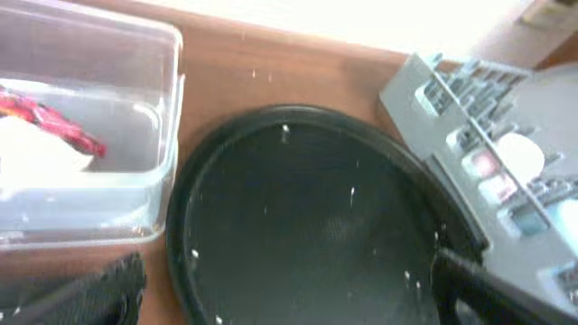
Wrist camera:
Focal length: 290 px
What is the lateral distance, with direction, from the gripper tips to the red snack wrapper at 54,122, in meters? Left 0.210m.
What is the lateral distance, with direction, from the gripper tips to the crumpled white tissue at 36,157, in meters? Left 0.212m.
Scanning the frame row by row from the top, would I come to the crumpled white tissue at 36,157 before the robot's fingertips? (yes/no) Yes.
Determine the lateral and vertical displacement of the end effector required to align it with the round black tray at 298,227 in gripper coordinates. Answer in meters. Right 0.010m and down 0.132m.
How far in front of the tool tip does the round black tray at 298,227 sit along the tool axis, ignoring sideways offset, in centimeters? 18.7cm.
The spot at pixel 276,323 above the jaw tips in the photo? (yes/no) No.
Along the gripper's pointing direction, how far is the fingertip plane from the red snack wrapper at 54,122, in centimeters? 17.8cm.
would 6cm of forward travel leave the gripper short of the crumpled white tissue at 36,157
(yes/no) Yes.
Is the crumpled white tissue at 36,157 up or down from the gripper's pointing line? Down.
